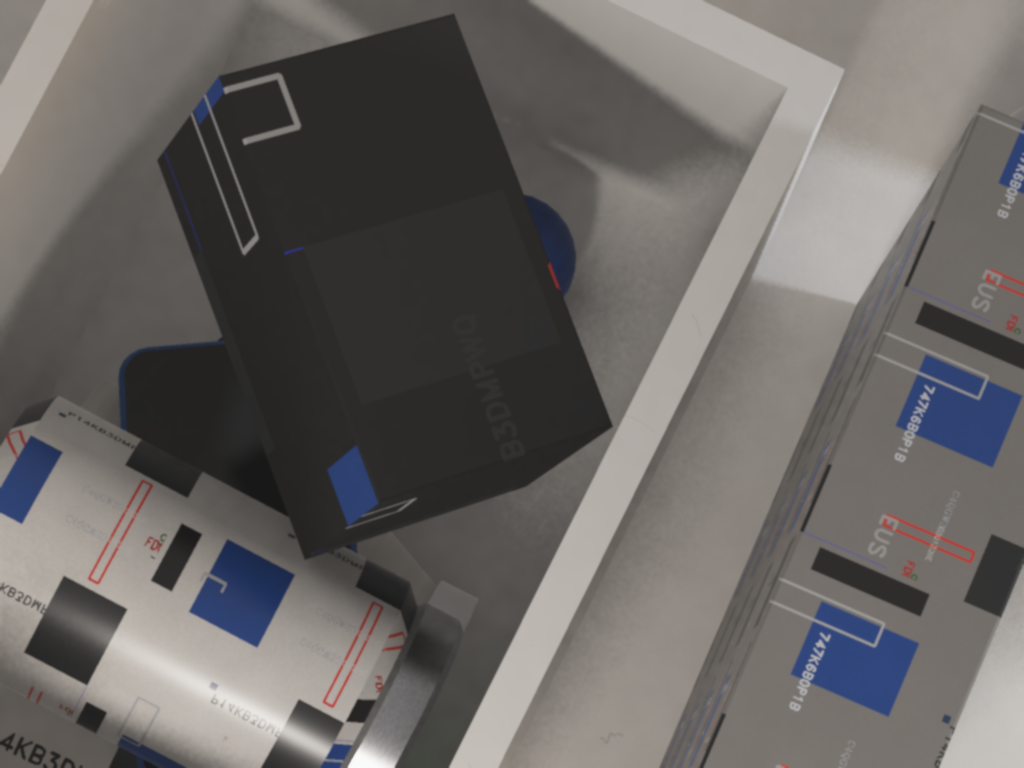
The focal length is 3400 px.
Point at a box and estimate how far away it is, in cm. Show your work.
Pixel: (380, 284)
Endpoints: (297, 55), (463, 506)
Size in pixels = sqrt((463 - 297)^2 + (506 - 55)^2) = 481 px
Real size ≈ 13.6 cm
Distance = focal length * real size / size in pixels = 3400 * 13.6 / 481 = 96.1 cm
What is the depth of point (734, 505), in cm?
111.5
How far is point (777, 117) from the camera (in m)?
0.91
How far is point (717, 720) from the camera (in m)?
0.82
